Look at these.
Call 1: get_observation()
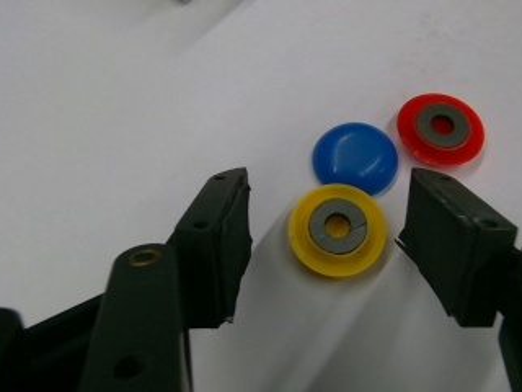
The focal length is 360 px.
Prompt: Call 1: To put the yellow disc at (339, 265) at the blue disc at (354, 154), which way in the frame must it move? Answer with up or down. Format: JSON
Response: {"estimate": "up"}

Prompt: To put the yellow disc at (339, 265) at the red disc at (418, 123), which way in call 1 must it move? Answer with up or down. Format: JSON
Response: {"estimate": "up"}

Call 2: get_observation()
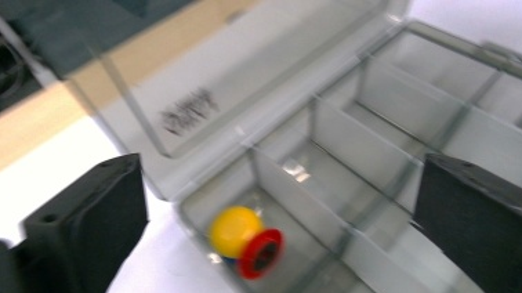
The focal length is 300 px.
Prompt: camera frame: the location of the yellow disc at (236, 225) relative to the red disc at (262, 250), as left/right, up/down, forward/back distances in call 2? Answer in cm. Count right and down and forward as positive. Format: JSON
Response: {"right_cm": -1.3, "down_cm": -1.0, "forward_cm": 1.2}

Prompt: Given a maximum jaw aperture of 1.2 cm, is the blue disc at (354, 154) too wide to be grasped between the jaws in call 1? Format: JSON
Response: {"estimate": true}

